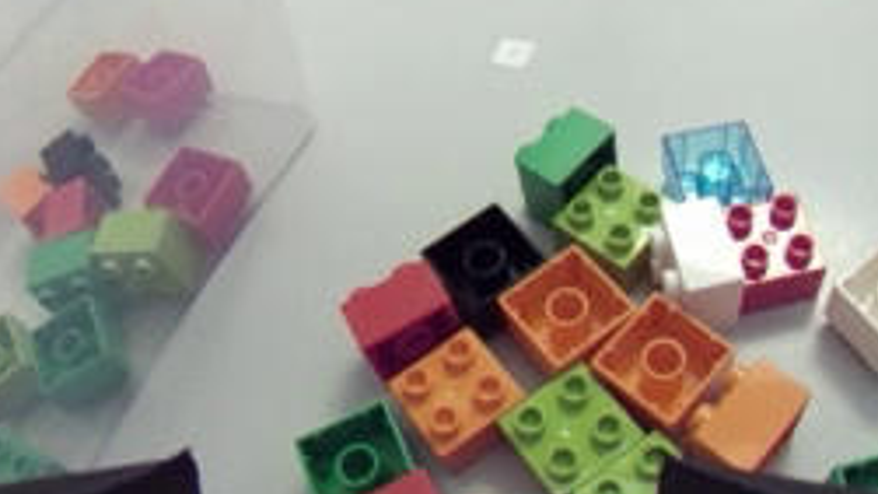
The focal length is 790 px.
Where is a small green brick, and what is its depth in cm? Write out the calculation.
Position in the image: (571, 152)
Edges: (525, 195), (601, 122)
Apparent size = sqrt((601 - 525)**2 + (195 - 122)**2) = 105 px
Physical size ~ 3.7 cm
Distance = focal length * physical size / apparent size = 790 * 3.7 / 105 = 27.8 cm
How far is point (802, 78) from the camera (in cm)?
29.6
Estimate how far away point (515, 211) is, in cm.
29.3
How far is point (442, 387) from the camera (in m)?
0.241
